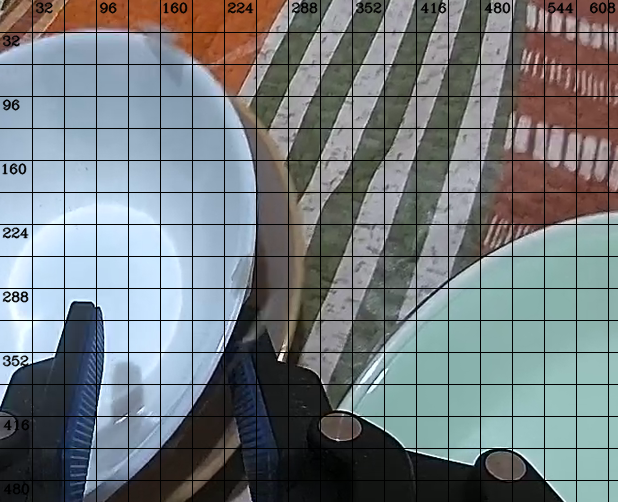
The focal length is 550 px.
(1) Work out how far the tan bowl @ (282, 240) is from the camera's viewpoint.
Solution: 132 millimeters.
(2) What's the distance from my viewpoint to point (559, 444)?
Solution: 144 millimeters.
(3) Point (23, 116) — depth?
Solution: 154 millimeters.
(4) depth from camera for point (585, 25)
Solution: 210 millimeters.
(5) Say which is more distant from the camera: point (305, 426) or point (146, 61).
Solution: Point (146, 61).
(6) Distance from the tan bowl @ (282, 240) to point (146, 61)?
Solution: 62 millimeters.
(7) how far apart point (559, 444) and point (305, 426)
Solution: 98 millimeters.
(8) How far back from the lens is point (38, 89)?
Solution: 151 millimeters.
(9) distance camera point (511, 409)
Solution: 146 millimeters.
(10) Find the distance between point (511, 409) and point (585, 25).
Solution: 165 millimeters.
